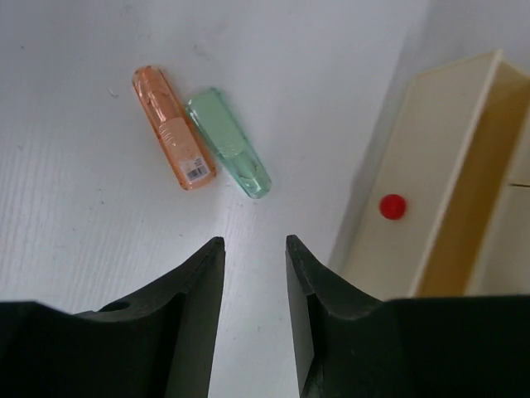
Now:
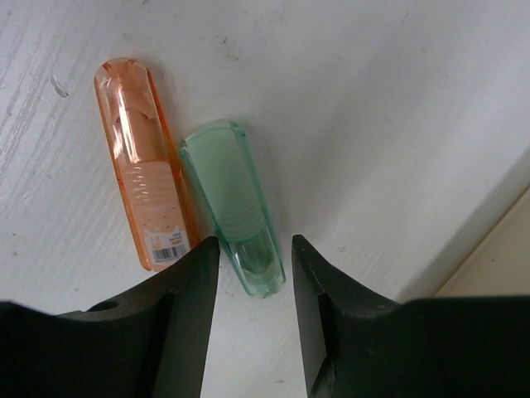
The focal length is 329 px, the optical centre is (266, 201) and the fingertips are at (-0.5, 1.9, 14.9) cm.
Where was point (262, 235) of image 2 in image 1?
[246, 153]
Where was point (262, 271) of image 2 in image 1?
[253, 176]
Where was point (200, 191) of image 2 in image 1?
[204, 131]
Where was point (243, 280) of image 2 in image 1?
[243, 184]
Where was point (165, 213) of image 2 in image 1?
[187, 147]
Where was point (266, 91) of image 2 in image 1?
[225, 68]
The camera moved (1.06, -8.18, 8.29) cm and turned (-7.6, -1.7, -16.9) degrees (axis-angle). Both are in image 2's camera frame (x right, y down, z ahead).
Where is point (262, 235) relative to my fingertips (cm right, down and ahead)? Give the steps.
In image 1: (246, 153)
Lens distortion: small
With the camera's turn undone = (246, 153) rotated by (7.6, 1.7, 16.9) degrees = (277, 106)
Disparity in y = 106 - 235 = -129 px
Pixels from centre = 106 - 201 = -95 px
Depth = (focal length * move down - pixels from centre * move ahead) / disparity = (329 * (-8.18) - (-95) * 8.29) / (-129) = (-2691.22 - (-787.55)) / (-129) = -1903.67 / (-129) = 14.8 cm
Right of the camera = (x - centre x) * depth / focal length = (262 - 266) * 14.8 / 329 = -0.2 cm
Down from the camera = (y - centre y) * depth / focal length = (235 - 201) * 14.8 / 329 = 1.5 cm
From the fingertips = (right, down, depth) - fingertips = (-0.2, 1.5, 14.8) - (-0.5, 1.9, 14.9) = (0.3, -0.4, -0.1) cm
Is that point where the fingertips would close? yes
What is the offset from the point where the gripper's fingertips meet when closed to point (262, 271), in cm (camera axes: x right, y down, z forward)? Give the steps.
In image 1: (253, 176)
Lens distortion: small
With the camera's turn undone = (253, 176) rotated by (7.6, 1.7, 16.9) degrees = (277, 131)
Disparity in y = 131 - 271 = -140 px
Pixels from centre = 131 - 201 = -70 px
Depth = (focal length * move down - pixels from centre * move ahead) / disparity = (329 * (-8.18) - (-70) * 8.29) / (-140) = (-2691.22 - (-580.3)) / (-140) = -2110.92 / (-140) = 15.1 cm
Right of the camera = (x - centre x) * depth / focal length = (262 - 266) * 15.1 / 329 = -0.2 cm
Down from the camera = (y - centre y) * depth / focal length = (271 - 201) * 15.1 / 329 = 3.2 cm
From the fingertips = (right, down, depth) - fingertips = (-0.2, 3.2, 15.1) - (-0.5, 1.9, 14.9) = (0.3, 1.3, 0.2) cm
Is that point where the fingertips would close? yes
